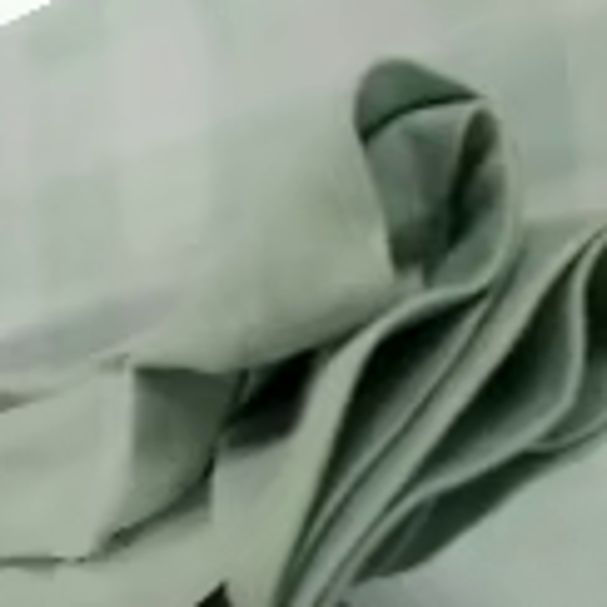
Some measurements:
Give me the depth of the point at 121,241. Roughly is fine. 36 cm
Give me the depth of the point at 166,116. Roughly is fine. 36 cm
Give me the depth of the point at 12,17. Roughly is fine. 40 cm
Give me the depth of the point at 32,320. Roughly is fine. 39 cm
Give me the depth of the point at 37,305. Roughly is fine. 39 cm
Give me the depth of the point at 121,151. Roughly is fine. 37 cm
